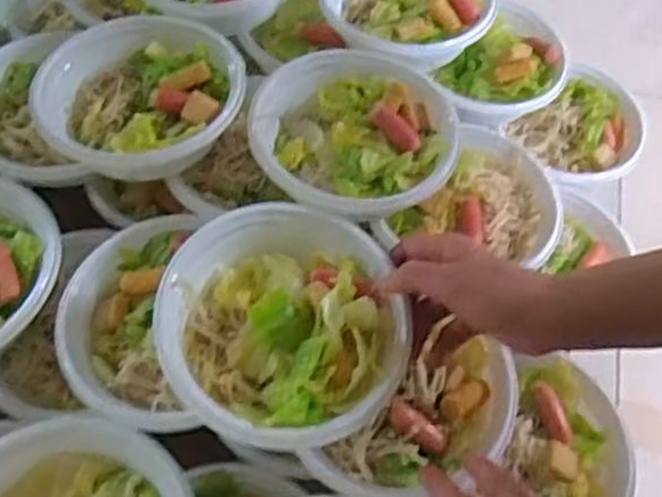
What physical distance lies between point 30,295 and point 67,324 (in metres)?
0.045

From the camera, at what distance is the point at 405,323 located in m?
0.527

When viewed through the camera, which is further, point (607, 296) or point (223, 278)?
point (223, 278)

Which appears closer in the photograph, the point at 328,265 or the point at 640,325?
the point at 640,325

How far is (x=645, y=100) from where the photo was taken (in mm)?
1951

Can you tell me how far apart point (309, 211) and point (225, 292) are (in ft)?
0.273

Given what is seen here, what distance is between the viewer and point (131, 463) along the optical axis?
540 mm

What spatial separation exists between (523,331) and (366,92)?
0.852 feet

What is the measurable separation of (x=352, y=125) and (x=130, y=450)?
289 millimetres

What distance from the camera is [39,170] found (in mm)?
635

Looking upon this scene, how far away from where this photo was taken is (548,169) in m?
0.758

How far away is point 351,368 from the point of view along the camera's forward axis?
51.2 cm

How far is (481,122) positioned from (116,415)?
40.5 centimetres

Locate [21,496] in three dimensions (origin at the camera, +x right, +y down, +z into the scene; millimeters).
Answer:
(-198, 155, 523)

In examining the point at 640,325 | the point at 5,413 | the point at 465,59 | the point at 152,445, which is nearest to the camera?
the point at 640,325

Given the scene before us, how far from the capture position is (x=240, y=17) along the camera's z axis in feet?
2.252

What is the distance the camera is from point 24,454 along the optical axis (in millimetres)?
529

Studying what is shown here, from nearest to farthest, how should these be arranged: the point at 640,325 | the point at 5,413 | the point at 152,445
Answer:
the point at 640,325, the point at 152,445, the point at 5,413

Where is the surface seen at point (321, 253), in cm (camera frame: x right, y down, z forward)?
(-0.6, 0.2, 56.5)

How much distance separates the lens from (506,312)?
0.482 meters

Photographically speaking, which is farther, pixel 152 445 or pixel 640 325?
pixel 152 445

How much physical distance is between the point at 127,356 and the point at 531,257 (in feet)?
1.103

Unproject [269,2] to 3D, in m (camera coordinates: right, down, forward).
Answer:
(-0.057, -0.230, 0.683)
